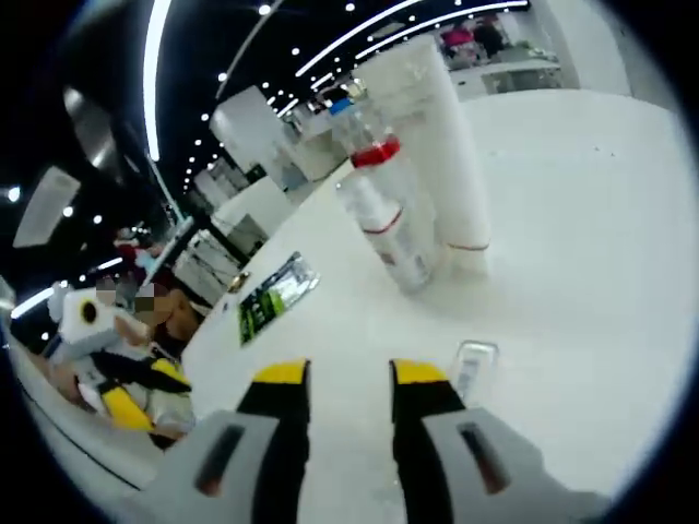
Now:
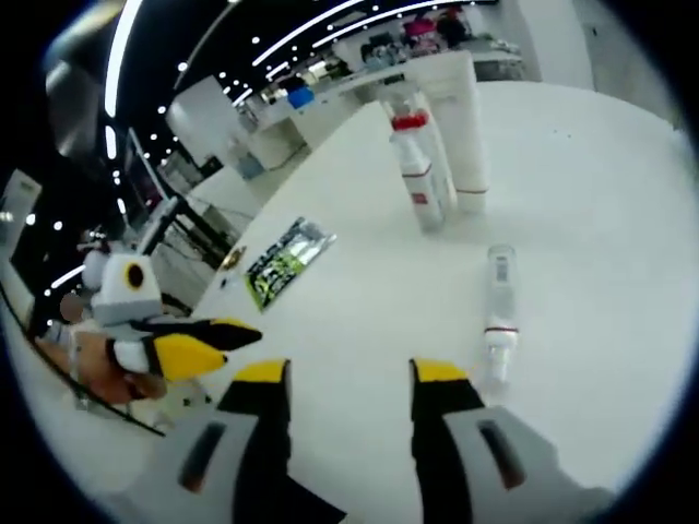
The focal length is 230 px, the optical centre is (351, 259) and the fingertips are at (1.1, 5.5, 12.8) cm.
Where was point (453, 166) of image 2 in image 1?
[437, 212]
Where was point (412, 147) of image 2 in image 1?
[367, 194]
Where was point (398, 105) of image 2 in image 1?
[355, 133]
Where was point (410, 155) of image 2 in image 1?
[366, 205]
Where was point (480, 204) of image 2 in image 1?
[476, 261]
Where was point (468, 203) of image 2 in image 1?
[461, 258]
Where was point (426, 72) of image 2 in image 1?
[380, 81]
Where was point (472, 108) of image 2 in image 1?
[453, 131]
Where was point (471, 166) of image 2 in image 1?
[455, 214]
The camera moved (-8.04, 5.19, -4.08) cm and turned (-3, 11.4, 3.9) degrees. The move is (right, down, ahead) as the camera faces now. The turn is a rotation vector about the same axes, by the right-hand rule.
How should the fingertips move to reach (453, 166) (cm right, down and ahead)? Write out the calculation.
In image 1: (437, 212)
Lens distortion: too large to triangulate
Depth ~ 21.5 cm
Right of the camera ~ 11.1 cm
Down from the camera ~ -10.0 cm
Offset = (right, down, depth) - fingertips = (11.1, -10.0, 21.5) - (1.1, 5.5, 12.8) = (10.0, -15.5, 8.7) cm
Between the fingers? no
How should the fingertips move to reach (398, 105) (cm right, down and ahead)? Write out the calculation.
In image 1: (355, 133)
Lens distortion: too large to triangulate
Depth ~ 18.3 cm
Right of the camera ~ 4.6 cm
Down from the camera ~ -15.0 cm
Offset = (right, down, depth) - fingertips = (4.6, -15.0, 18.3) - (1.1, 5.5, 12.8) = (3.5, -20.5, 5.5) cm
Between the fingers? no
